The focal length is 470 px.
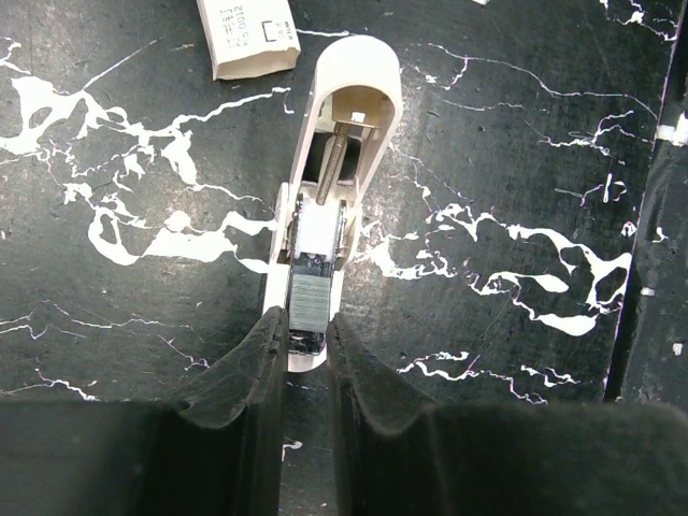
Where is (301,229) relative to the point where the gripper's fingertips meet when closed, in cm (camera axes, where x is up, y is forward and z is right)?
(2.8, 0.3, -0.2)

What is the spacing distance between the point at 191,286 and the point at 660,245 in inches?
7.87

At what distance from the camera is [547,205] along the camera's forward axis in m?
0.197

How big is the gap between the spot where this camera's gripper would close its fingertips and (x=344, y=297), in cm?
3.3

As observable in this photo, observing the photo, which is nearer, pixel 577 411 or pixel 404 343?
pixel 577 411

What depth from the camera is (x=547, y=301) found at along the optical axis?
19.7 centimetres

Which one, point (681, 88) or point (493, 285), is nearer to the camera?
point (493, 285)

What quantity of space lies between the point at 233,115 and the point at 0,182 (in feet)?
0.277

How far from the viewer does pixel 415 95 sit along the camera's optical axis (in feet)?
0.605

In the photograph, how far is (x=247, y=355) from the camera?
0.331 feet

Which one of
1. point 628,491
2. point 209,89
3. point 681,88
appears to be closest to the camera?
point 628,491

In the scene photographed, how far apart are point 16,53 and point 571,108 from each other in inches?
8.39

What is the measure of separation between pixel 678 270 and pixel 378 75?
0.601 ft

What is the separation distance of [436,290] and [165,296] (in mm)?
104

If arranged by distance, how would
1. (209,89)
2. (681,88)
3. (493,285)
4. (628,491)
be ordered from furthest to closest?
(681,88), (493,285), (209,89), (628,491)

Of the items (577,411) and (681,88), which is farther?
(681,88)

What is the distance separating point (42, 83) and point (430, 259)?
0.511ft

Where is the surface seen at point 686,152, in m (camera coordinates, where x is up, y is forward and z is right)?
(0.047, 0.214, 0.151)

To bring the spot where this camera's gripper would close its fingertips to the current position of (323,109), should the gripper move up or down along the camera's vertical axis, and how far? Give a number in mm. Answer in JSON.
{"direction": "up", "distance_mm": 56}

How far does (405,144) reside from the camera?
0.184 metres

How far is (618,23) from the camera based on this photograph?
203mm

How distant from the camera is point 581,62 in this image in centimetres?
20.0

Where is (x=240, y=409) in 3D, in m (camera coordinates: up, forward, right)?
(-0.024, 0.071, -0.016)

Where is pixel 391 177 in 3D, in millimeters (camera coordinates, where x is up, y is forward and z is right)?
(31, 183, 18)

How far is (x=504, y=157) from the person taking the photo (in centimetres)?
19.3

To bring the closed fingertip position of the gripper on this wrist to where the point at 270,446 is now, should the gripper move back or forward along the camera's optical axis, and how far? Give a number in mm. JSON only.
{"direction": "back", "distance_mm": 68}

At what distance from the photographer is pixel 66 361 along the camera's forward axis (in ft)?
0.517
